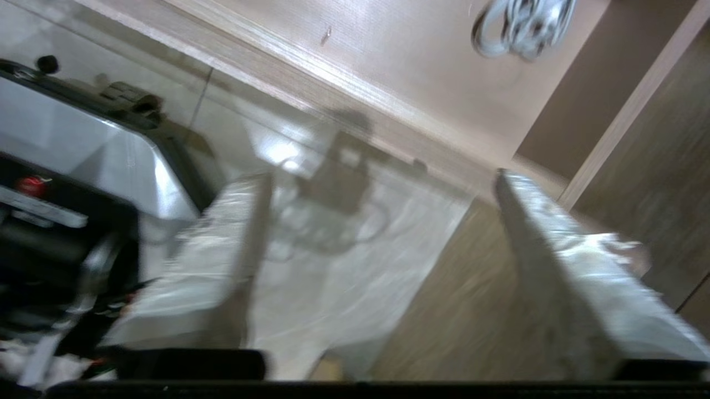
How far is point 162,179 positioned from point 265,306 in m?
0.389

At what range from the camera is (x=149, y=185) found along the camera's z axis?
431 millimetres

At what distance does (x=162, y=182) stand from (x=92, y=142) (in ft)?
0.268

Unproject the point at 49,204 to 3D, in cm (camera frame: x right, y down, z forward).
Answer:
(-36.6, 0.3, 42.1)

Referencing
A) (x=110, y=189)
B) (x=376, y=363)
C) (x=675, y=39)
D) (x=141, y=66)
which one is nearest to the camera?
(x=675, y=39)

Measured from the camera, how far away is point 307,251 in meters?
0.697

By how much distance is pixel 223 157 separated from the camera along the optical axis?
62.9cm

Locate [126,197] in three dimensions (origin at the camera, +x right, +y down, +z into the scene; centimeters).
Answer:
(-27.8, -0.5, 42.6)

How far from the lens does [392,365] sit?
2.410ft

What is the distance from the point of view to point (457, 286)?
636mm

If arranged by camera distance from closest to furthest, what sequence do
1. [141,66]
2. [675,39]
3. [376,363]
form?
[675,39] < [141,66] < [376,363]

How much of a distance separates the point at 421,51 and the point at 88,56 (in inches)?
21.11

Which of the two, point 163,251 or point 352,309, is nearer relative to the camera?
point 163,251

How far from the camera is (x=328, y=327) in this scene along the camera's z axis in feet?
2.496

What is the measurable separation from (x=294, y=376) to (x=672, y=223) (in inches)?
29.58

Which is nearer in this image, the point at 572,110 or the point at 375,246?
the point at 572,110

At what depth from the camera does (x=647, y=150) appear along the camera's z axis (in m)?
0.402

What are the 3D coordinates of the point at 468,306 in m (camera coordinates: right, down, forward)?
(0.180, 0.172, 0.587)

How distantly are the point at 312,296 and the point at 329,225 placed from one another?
0.162 meters

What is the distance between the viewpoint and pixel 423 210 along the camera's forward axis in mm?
679

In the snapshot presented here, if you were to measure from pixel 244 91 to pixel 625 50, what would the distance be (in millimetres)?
512

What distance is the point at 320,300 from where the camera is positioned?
29.06 inches

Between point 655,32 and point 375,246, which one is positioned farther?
point 375,246
